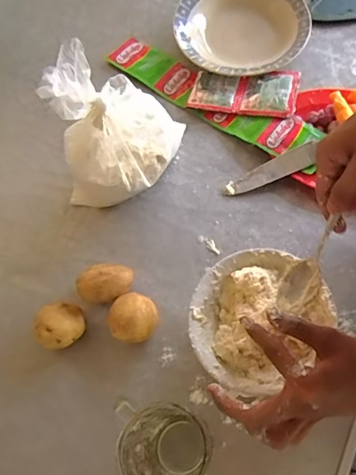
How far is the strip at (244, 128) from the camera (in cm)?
66.1
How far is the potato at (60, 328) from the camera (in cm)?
52.2
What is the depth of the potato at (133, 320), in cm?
51.8
